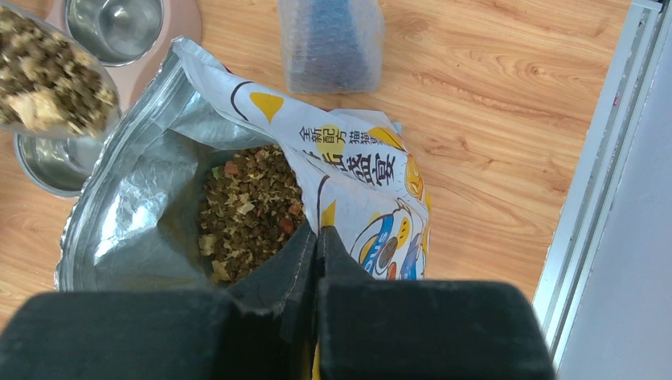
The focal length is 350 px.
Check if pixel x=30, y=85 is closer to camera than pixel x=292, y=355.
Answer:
No
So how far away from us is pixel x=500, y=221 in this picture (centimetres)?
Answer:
42.8
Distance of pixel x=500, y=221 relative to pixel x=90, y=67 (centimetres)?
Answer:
42.8
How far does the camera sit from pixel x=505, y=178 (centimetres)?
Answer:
42.7
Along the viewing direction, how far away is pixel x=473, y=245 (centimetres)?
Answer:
43.0
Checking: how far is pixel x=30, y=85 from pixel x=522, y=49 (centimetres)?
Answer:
47.4
